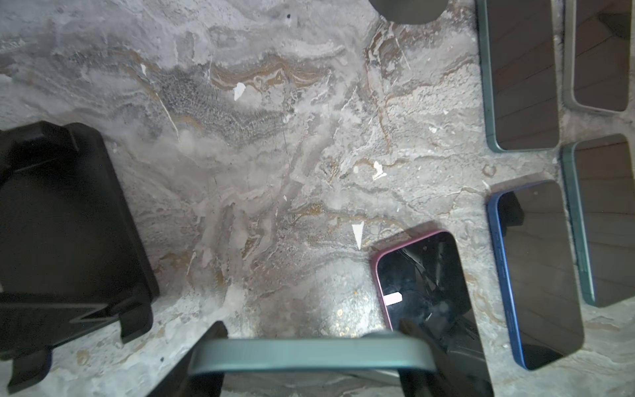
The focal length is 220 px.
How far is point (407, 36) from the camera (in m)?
0.186
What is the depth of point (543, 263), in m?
0.193
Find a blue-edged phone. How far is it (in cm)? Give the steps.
Pixel: (526, 211)
Edges: (522, 186), (551, 362)
Span in the image = √((551 - 522)² + (362 - 186)²) = 178 px
Physical span ≈ 14.6 cm
Distance from the camera = focal length × physical span / span in the image = 220 × 14.6 / 178 = 18.0 cm
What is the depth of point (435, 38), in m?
0.191
